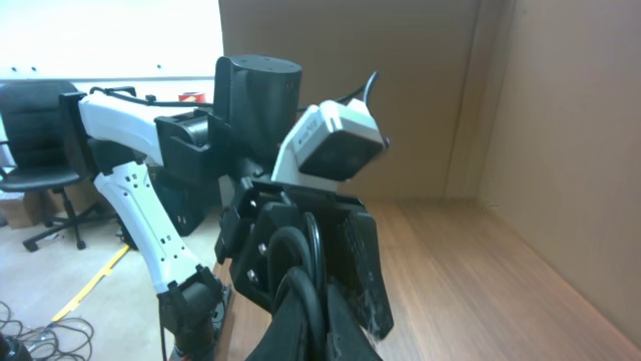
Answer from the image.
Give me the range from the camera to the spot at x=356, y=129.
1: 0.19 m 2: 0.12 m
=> 1
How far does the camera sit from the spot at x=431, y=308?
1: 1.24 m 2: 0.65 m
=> 2
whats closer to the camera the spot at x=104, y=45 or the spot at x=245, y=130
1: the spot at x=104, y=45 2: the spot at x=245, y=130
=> 2
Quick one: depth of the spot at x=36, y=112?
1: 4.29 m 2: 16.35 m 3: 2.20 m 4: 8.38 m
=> 3
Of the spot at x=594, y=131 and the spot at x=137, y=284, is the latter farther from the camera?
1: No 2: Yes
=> 2
